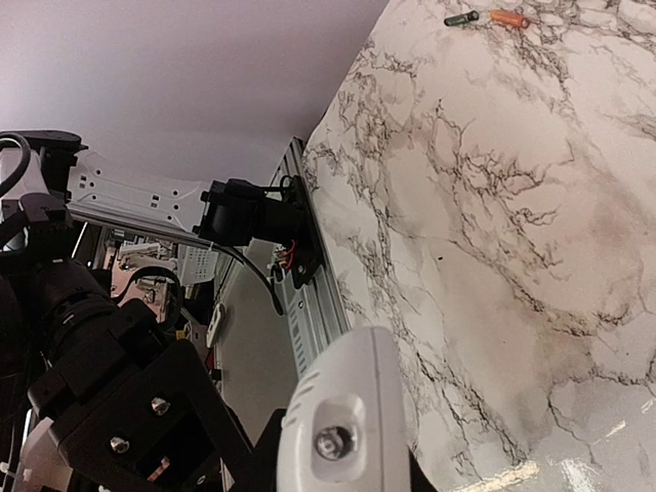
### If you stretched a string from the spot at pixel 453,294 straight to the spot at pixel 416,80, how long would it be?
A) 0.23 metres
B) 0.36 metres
A

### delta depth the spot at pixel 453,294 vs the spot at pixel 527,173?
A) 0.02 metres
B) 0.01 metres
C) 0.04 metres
C

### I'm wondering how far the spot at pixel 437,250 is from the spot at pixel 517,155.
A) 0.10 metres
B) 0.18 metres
A

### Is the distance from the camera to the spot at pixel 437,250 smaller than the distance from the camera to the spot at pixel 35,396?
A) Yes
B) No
B

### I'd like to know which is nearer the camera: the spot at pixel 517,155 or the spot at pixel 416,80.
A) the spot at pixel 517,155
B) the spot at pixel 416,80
A

